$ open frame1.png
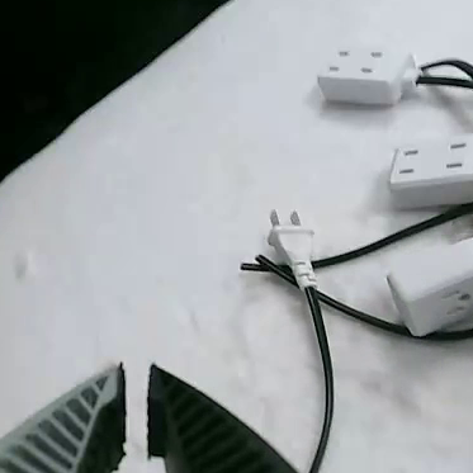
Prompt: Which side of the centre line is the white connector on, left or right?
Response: Right

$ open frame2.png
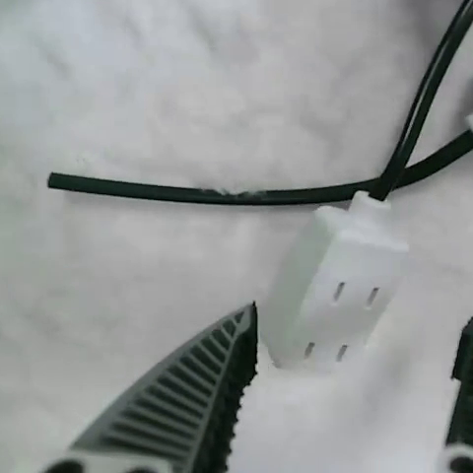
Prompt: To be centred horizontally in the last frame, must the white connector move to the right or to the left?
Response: Left

